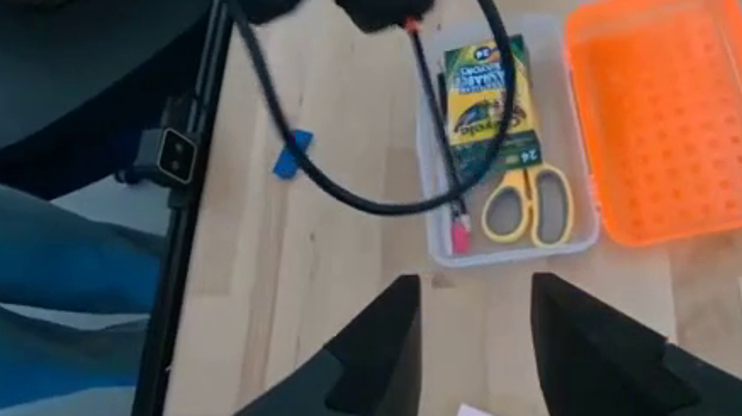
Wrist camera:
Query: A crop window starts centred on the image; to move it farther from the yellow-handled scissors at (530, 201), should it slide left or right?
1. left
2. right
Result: 1.
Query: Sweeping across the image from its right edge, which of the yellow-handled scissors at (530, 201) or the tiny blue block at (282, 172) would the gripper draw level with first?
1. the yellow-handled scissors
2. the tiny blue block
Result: 1.
